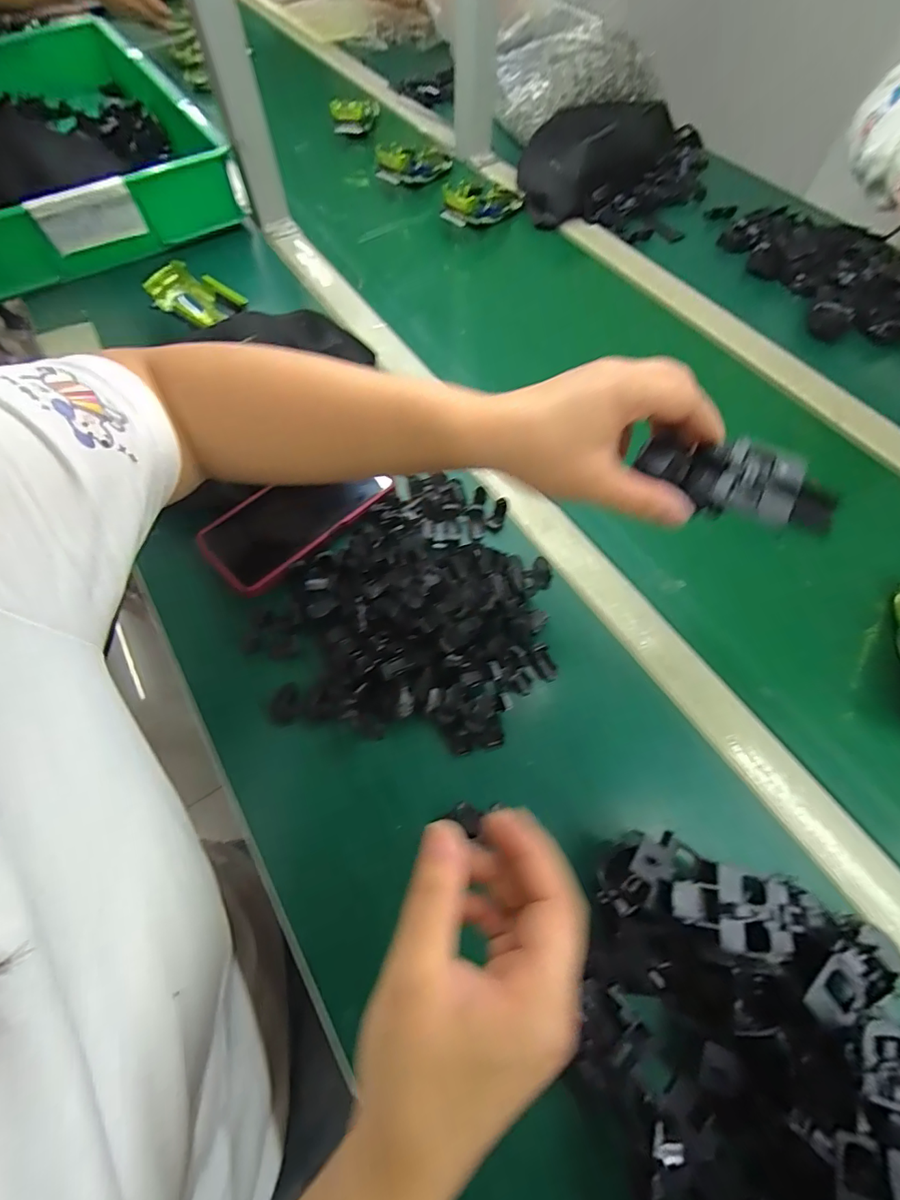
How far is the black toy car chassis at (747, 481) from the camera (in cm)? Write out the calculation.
Edge pixels: (633, 462), (838, 499)
Real size: about 11.2 cm
Size in the image = sqrt((838 - 633)^2 + (499 - 462)^2) = 208 px
Focal length: about 470 px
Depth = focal length * real size / size in the image = 470 * 11.2 / 208 = 25.3 cm
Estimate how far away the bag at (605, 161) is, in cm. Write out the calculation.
Edge pixels: (522, 194), (666, 105)
Real size: about 23.2 cm
Size in the image = sqrt((666 - 522)^2 + (194 - 105)^2) = 169 px
Depth = focal length * real size / size in the image = 470 * 23.2 / 169 = 64.5 cm
